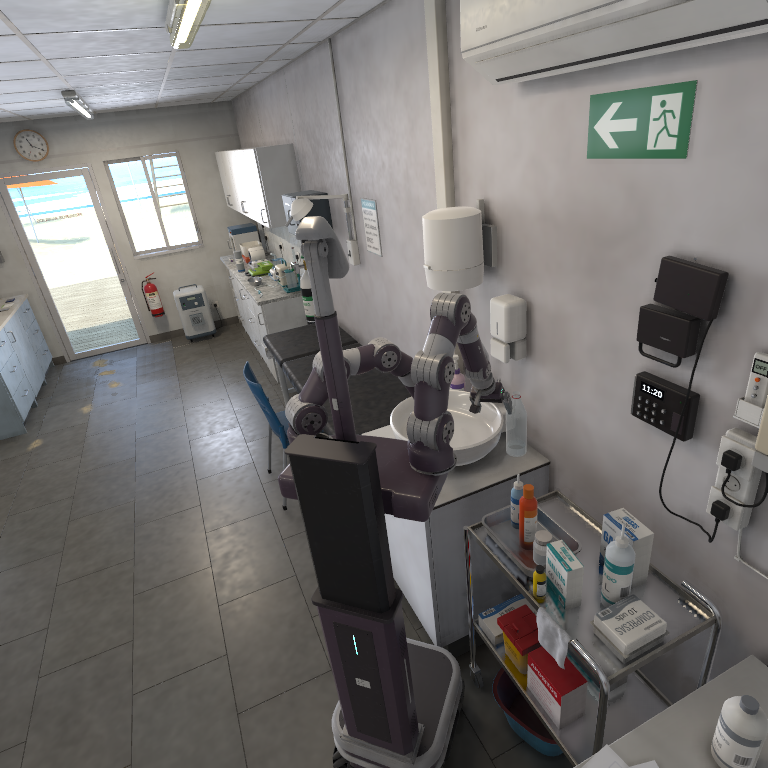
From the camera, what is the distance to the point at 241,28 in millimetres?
2343

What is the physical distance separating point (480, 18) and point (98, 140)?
5536 millimetres

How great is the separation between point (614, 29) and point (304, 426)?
3.825 feet

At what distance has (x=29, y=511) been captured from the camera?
3548 mm

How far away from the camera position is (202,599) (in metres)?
2.680

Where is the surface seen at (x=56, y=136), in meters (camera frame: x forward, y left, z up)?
(5.351, 3.400, 2.570)

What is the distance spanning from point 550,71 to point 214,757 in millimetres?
2569

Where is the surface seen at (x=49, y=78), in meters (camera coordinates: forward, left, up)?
(3.004, 1.950, 1.781)

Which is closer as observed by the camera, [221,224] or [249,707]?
[249,707]

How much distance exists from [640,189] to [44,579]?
3.458 m

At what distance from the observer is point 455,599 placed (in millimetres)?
2068

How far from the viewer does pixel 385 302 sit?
314.7 cm

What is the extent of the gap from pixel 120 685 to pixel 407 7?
3.116 meters

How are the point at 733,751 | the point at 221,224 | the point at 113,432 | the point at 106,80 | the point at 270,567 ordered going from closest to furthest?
1. the point at 733,751
2. the point at 270,567
3. the point at 106,80
4. the point at 113,432
5. the point at 221,224

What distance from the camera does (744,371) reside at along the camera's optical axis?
118.2 cm

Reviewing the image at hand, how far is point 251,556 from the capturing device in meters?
2.920

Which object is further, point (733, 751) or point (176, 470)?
point (176, 470)

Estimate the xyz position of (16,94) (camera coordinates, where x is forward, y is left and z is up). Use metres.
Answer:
(3.451, 2.460, 1.938)

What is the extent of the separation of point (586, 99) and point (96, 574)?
3247 millimetres

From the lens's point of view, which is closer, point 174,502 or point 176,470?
point 174,502

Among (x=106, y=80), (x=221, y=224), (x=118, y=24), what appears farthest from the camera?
(x=221, y=224)

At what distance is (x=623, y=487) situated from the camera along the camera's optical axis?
5.436ft

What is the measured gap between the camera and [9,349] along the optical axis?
4.741 metres
